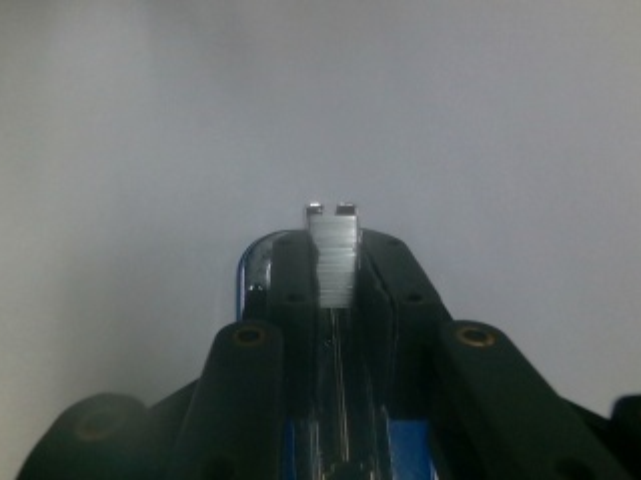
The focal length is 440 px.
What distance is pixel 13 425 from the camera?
0.418 feet

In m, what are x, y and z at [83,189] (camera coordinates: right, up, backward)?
(-0.092, 0.020, -0.162)

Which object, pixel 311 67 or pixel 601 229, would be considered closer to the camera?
pixel 601 229

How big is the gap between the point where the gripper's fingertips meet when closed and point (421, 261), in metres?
0.058

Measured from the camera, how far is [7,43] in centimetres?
19.1

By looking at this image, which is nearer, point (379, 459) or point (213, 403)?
point (213, 403)

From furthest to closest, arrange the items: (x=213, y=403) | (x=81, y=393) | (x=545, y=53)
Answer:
(x=545, y=53) > (x=81, y=393) > (x=213, y=403)

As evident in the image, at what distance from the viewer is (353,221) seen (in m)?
0.100

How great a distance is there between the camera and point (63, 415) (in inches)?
2.19

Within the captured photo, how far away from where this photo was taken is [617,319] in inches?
6.11

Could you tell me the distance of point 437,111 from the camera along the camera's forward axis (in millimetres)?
189

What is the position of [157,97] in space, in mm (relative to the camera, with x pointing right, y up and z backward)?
(-70, 62, -183)

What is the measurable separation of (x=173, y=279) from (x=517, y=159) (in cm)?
14.3

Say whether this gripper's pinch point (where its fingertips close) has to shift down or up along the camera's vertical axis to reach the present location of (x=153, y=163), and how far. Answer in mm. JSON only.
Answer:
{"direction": "up", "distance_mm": 37}

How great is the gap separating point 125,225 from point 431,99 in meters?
0.137

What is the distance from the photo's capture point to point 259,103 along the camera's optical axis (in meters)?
0.185

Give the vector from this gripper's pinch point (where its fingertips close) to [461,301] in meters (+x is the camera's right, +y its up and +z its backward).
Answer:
(0.046, -0.015, -0.041)

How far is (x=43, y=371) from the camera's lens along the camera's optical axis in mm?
134

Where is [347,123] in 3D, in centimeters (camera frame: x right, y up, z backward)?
(1.1, 4.9, -18.3)

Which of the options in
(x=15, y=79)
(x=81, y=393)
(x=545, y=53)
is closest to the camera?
(x=81, y=393)

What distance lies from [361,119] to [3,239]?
0.480ft

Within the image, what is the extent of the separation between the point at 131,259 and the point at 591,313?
16.3 centimetres

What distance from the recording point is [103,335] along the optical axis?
0.140 m

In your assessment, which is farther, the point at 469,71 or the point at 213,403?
the point at 469,71

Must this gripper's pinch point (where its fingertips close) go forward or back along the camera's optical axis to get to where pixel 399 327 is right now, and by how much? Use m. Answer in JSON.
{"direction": "back", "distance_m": 0.039}

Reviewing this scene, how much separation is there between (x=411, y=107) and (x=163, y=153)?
0.348 ft

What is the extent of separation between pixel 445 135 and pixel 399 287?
12.3cm
